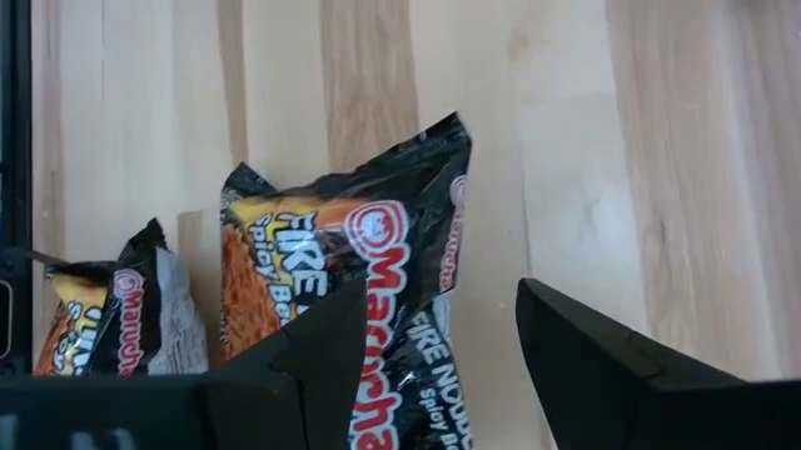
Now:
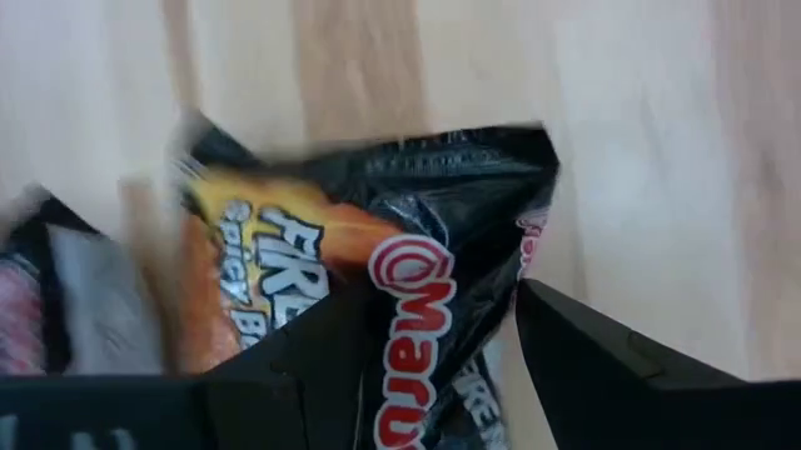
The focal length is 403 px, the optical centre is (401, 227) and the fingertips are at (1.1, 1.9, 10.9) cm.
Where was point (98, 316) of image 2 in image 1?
[174, 313]
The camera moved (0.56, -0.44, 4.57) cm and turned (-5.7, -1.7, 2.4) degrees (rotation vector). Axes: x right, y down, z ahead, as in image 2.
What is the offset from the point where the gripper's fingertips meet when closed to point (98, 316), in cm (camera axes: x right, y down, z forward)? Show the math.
Match in image 1: (174, 313)
Lens distortion: small
Corrected for the turn = (174, 313) rotated by (5.7, 1.7, -2.4) degrees = (196, 280)
Shift in x = 196 − 98 = 98 px
Pixels from centre = 196 − 401 = -205 px
Depth = (focal length × move right − pixels from centre × move ahead) / shift = (403 × 0.56 − (-205) × 4.57) / 98 = (225.68 − (-936.85)) / 98 = 1162.53 / 98 = 11.9 cm
Right of the camera ≈ -9.1 cm
Down from the camera ≈ 2.7 cm
Offset = (right, down, depth) − fingertips = (-9.1, 2.7, 11.9) − (1.1, 1.9, 10.9) = (-10.2, 0.8, 1.0) cm
Is that point where the fingertips would close? no
